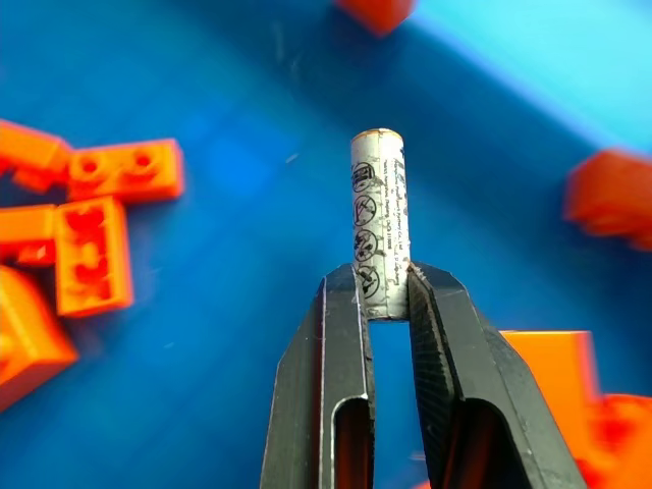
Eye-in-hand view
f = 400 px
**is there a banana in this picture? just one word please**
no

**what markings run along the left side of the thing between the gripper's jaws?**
a row of round black warning-style symbols

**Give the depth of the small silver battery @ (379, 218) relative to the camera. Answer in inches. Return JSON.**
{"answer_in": 4}

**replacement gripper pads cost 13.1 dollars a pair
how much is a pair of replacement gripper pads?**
a pair costs 13.1 dollars.

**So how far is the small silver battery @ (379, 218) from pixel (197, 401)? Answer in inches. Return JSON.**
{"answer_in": 3}

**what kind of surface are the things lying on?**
they're on a smooth, shiny blue surface.

